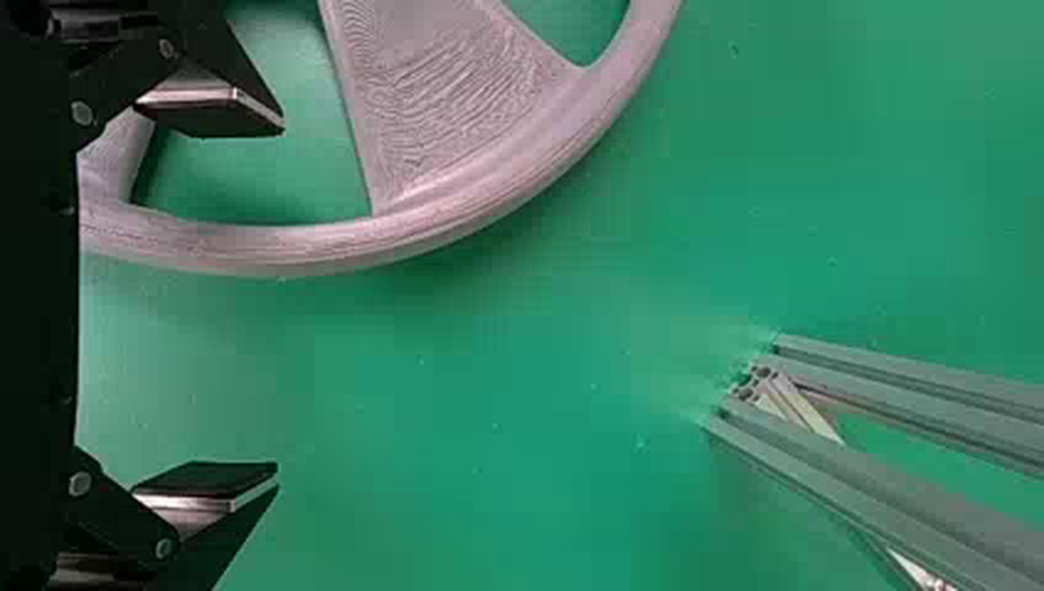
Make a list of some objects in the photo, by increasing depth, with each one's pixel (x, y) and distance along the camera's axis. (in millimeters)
- gray aluminum profile: [973, 547], 145 mm
- gray aluminum profile: [998, 419], 161 mm
- gray aluminum profile: [461, 116], 201 mm
- gray aluminum profile: [769, 390], 242 mm

